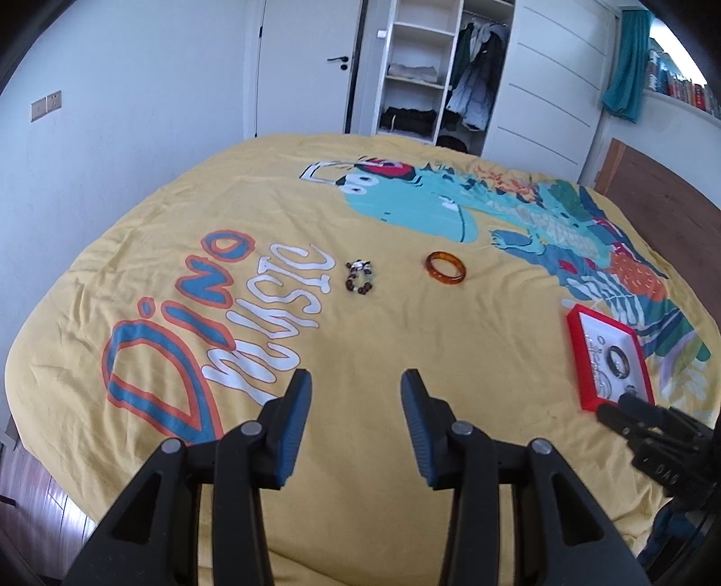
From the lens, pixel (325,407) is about 0.27 meters away.
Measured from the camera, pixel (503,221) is 0.64 meters away.
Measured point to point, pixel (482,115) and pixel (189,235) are 1.59 meters apart.
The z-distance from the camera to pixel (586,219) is 0.77 meters.
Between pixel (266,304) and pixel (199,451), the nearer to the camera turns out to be pixel (199,451).
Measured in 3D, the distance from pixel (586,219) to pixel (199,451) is 1.24 meters.
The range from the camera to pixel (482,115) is 1.19 meters.
